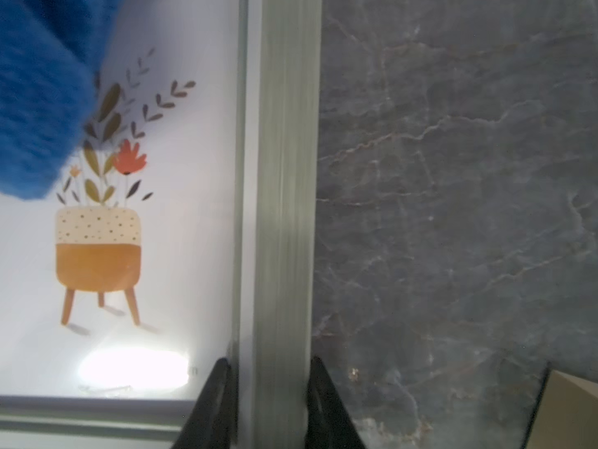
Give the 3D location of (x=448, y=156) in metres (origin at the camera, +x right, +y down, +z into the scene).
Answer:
(0.054, -0.023, 0.110)

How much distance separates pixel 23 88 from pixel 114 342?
0.260 ft

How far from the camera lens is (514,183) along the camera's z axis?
0.113m

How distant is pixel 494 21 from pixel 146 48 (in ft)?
0.409

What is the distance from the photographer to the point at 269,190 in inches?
3.39

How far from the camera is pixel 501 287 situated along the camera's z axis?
0.114 meters

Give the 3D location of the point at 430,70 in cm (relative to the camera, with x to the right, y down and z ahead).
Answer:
(4.7, -5.2, 10.7)

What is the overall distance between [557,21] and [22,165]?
0.175 meters

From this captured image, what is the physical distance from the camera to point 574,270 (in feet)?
0.385

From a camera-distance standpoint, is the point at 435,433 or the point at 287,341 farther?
the point at 435,433

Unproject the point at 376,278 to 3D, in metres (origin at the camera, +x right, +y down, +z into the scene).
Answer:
(0.028, 0.019, 0.109)

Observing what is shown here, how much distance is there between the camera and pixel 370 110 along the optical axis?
106 millimetres

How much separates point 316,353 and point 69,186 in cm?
10.8

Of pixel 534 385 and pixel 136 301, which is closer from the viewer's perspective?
pixel 136 301

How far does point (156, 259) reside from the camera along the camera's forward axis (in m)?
0.094

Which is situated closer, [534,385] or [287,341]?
[287,341]

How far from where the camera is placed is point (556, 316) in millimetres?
117

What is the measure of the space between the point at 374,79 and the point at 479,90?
38mm

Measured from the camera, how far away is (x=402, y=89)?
4.20 inches

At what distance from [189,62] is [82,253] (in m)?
0.074

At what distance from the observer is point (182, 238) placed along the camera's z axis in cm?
9.5
